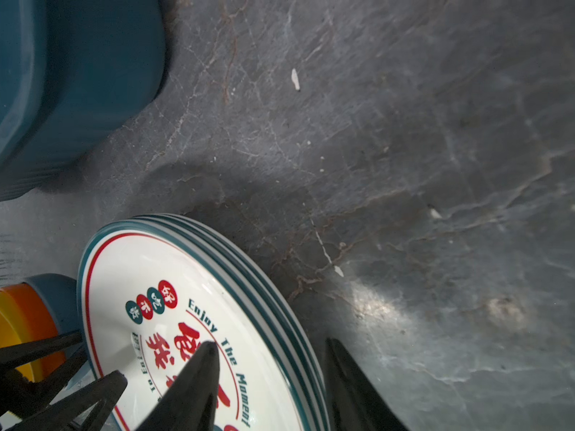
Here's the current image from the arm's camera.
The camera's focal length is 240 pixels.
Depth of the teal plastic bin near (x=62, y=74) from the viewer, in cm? 9.1 cm
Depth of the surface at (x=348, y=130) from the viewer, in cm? 10.9 cm
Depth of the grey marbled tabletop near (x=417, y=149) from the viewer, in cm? 9.9 cm
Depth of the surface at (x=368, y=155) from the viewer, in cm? 10.7 cm
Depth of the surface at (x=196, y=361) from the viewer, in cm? 7.7 cm
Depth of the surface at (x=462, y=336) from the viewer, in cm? 10.7 cm
